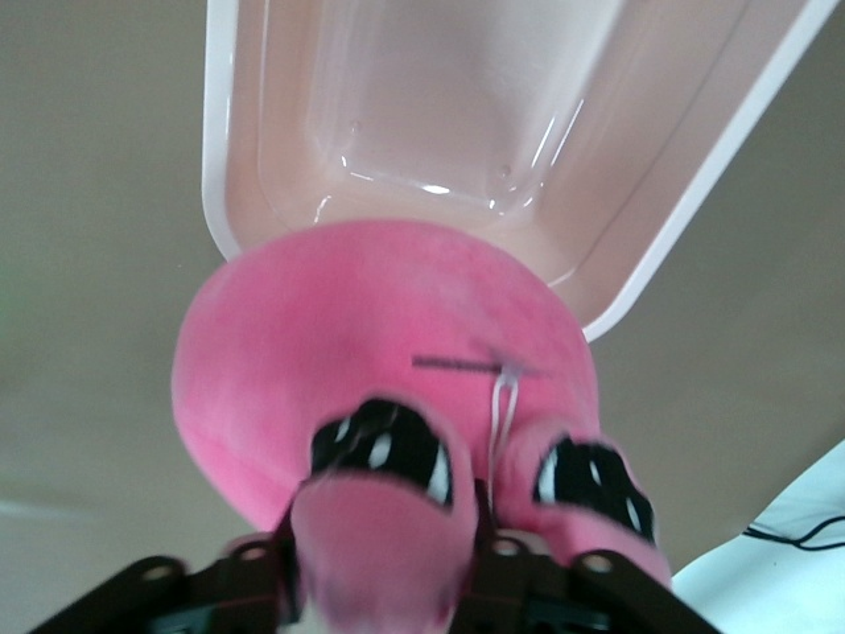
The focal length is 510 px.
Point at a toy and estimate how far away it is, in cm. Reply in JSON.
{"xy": [367, 366], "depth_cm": 17.6}
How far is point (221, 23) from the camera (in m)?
0.213
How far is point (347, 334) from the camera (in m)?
0.181
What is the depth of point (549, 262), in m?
0.355
